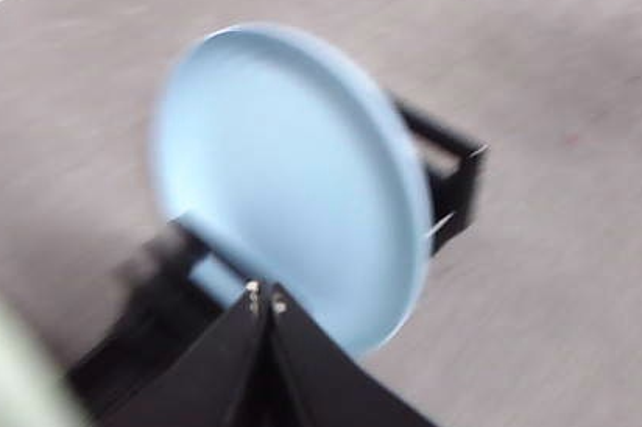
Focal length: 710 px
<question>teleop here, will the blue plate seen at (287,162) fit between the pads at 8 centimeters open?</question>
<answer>no</answer>
